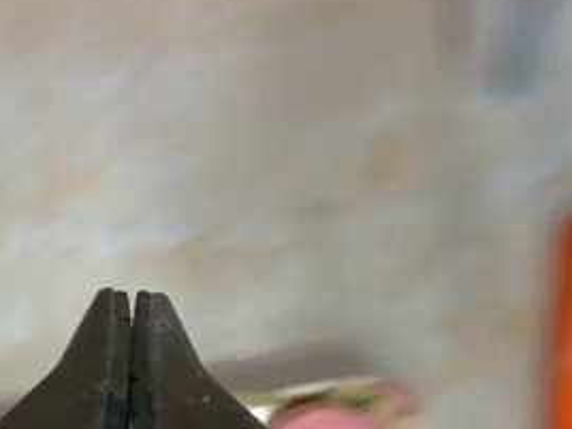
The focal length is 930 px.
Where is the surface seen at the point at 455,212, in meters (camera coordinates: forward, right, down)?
(0.336, 0.057, -0.001)

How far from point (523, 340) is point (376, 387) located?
6.1cm

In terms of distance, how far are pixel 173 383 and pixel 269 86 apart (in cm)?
20.8

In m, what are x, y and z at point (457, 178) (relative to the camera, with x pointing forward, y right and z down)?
(0.334, 0.058, -0.013)

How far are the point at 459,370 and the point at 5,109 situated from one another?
0.611 feet

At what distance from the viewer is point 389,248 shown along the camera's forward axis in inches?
12.92

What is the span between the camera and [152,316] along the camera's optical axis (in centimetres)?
13.1

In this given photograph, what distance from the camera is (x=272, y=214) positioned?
309 millimetres

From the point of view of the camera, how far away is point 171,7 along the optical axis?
0.285 metres

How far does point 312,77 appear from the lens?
1.008ft

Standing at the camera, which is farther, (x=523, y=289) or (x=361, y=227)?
(x=523, y=289)

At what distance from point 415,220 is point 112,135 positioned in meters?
0.111

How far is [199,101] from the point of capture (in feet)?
0.964

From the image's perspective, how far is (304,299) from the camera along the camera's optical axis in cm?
31.9

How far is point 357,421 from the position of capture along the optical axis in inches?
12.76

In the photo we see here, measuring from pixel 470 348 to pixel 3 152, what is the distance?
0.181m

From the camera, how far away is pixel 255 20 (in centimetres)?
29.6

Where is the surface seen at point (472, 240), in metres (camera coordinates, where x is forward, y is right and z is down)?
(0.340, 0.064, 0.009)

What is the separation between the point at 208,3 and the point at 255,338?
11.2 centimetres

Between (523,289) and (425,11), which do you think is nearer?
(425,11)
